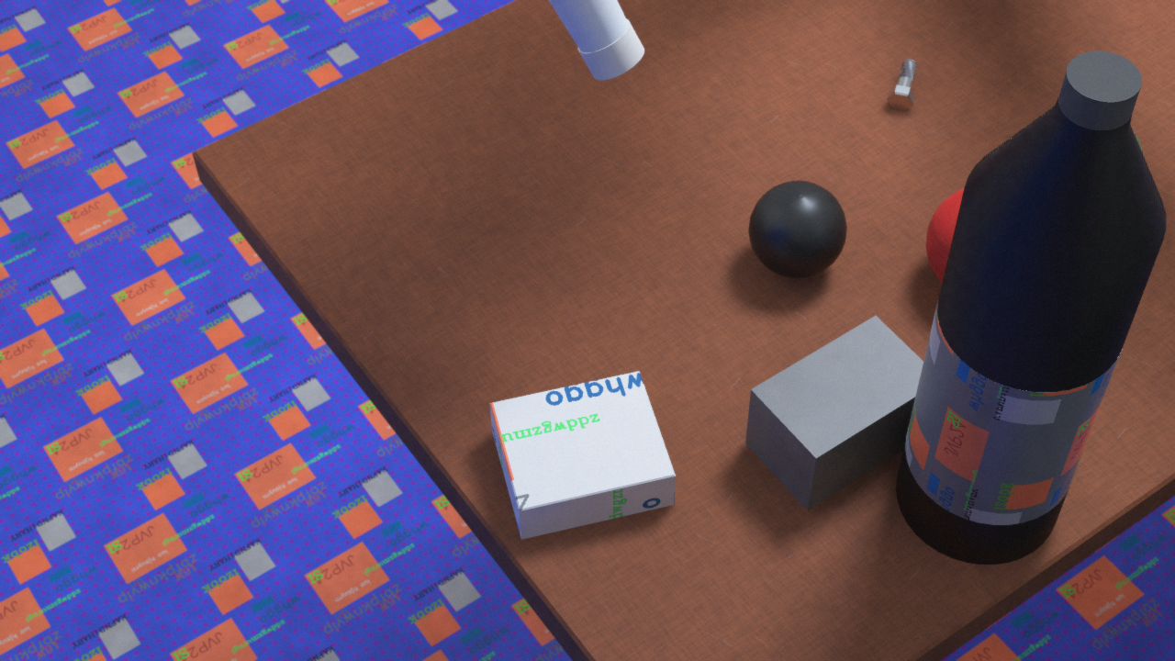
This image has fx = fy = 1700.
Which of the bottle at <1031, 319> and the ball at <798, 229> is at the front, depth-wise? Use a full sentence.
The nearer to the camera, of the bottle at <1031, 319> and the ball at <798, 229>, is the bottle.
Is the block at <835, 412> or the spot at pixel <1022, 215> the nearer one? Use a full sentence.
Out of the block at <835, 412> and the spot at pixel <1022, 215>, closest to the camera is the spot at pixel <1022, 215>.
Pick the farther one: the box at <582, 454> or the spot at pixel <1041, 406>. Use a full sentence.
Of the box at <582, 454> and the spot at pixel <1041, 406>, the more remote from the camera is the box at <582, 454>.
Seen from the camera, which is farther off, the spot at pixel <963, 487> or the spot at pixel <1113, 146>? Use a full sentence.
Of the spot at pixel <963, 487> and the spot at pixel <1113, 146>, the more remote from the camera is the spot at pixel <963, 487>.
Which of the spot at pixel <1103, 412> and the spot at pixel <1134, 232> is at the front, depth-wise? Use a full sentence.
Looking at the spot at pixel <1103, 412> and the spot at pixel <1134, 232>, what sits nearer the lens is the spot at pixel <1134, 232>.
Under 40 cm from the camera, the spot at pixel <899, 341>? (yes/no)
No.
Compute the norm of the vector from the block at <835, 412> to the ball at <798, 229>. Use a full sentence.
The straight-line distance between the block at <835, 412> and the ball at <798, 229> is 13.1 cm.
